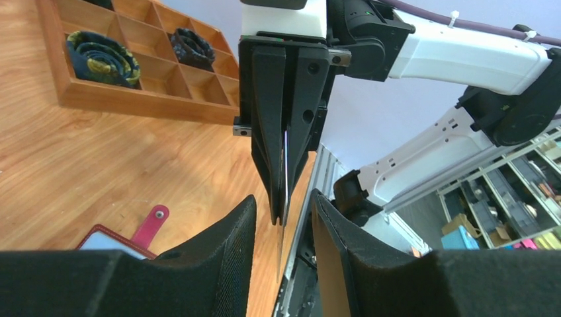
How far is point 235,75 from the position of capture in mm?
651

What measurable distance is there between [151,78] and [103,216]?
26.5 centimetres

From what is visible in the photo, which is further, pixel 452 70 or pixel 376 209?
pixel 376 209

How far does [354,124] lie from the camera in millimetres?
801

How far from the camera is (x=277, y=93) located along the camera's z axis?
19.5 cm

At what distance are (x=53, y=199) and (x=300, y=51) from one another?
0.300m

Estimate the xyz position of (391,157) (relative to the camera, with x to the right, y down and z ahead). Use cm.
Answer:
(17.5, -0.7, 46.9)

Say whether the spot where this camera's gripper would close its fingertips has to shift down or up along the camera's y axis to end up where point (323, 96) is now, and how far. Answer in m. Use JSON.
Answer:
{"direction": "up", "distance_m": 0.072}

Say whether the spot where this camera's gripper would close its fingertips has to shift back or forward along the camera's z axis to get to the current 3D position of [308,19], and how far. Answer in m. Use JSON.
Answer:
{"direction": "forward", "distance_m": 0.040}

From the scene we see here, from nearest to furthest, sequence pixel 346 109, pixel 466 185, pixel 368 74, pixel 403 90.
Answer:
1. pixel 368 74
2. pixel 403 90
3. pixel 346 109
4. pixel 466 185

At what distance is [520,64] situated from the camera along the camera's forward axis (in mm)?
307

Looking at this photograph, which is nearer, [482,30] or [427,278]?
[427,278]

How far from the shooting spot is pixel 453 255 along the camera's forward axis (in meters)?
0.033

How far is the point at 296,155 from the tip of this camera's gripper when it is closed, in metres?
0.061

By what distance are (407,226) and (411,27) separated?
2.676 feet

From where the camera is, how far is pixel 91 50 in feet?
1.263

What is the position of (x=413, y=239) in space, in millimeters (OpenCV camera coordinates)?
(413, 252, 919)

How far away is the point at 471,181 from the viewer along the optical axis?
493.1cm

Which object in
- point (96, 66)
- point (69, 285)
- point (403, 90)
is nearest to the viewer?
point (69, 285)

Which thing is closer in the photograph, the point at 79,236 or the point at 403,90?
the point at 79,236

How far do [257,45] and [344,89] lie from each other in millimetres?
599

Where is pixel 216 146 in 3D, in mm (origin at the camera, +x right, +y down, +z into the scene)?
(-126, -28, 522)

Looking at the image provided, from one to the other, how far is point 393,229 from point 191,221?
653 millimetres

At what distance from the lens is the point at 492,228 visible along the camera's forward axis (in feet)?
13.351

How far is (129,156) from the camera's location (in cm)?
38.7

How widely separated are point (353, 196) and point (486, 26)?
0.299 metres

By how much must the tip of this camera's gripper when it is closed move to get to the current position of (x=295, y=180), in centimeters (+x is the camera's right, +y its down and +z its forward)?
(0.9, -0.3, 8.4)
